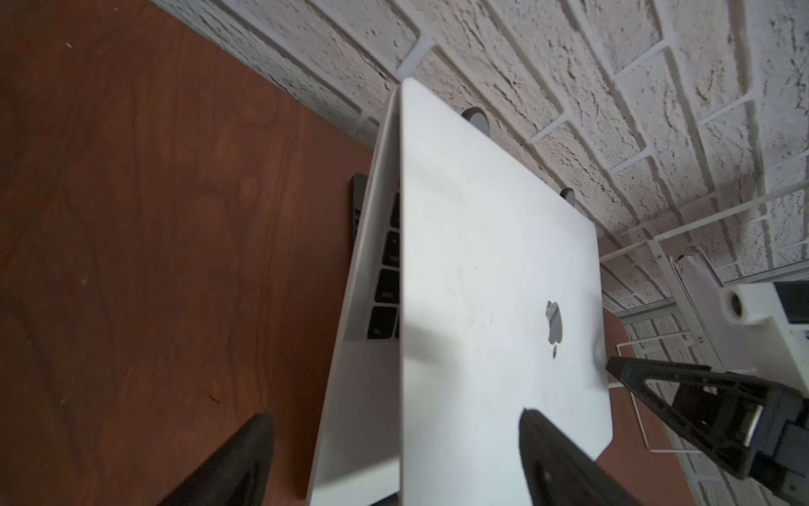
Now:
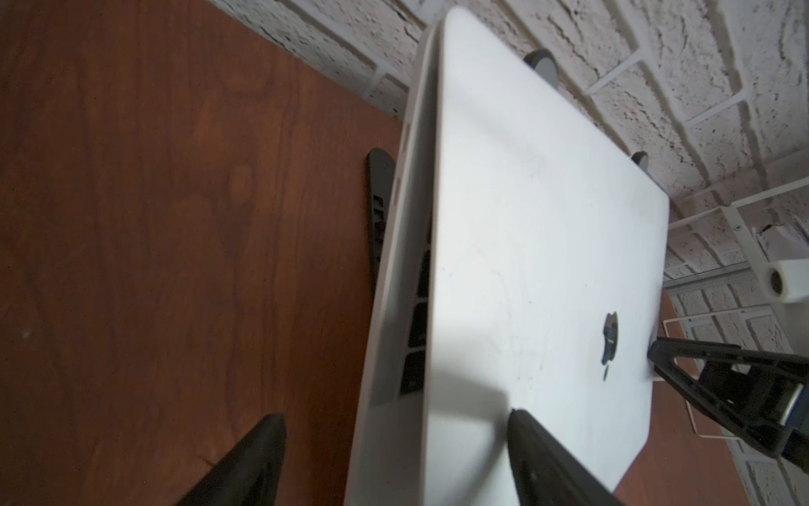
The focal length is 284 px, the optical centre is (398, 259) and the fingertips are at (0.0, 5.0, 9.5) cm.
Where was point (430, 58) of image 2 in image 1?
[392, 112]
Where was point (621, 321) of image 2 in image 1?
[562, 312]
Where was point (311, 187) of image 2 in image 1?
[304, 198]
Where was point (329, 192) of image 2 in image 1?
[318, 204]
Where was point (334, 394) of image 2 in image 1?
[314, 360]
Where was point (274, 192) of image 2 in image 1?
[274, 199]
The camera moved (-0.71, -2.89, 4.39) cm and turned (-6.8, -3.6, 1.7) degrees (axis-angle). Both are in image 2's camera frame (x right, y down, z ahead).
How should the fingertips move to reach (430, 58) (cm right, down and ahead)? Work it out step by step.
Same point in image 1: (392, 112)
Lens distortion: small
With the camera's turn undone = (392, 112) rotated by (6.8, 3.6, -1.7) degrees = (405, 66)
Disparity in x = 405 - 430 = -25 px
Pixels from centre = 405 - 398 = 7 px
Depth = (focal length * move right - pixels from centre * move ahead) / disparity = (284 * (-0.71) - 7 * 4.39) / (-25) = (-201.64 - 30.73) / (-25) = -232.37 / (-25) = 9.3 cm
Right of the camera: about 1.0 cm
Down from the camera: about -6.2 cm
Offset = (right, down, depth) - fingertips = (1.0, -6.2, 9.3) - (0.0, 5.0, 9.5) = (1.0, -11.2, -0.2) cm
Between the fingers? no
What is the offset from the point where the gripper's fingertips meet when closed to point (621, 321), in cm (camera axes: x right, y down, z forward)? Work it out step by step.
Same point in image 1: (562, 312)
Lens distortion: small
With the camera's turn undone = (562, 312) rotated by (6.8, 3.6, -1.7) degrees = (585, 274)
Disparity in y = 274 - 321 = -47 px
Pixels from centre = 274 - 259 = 15 px
Depth = (focal length * move down - pixels from centre * move ahead) / disparity = (284 * (-2.89) - 15 * 4.39) / (-47) = (-820.76 - 65.85) / (-47) = -886.61 / (-47) = 18.9 cm
Right of the camera: about 14.9 cm
Down from the camera: about 3.8 cm
Offset = (right, down, depth) - fingertips = (14.9, 3.8, 18.9) - (0.0, 5.0, 9.5) = (14.9, -1.2, 9.4) cm
Between the fingers? no
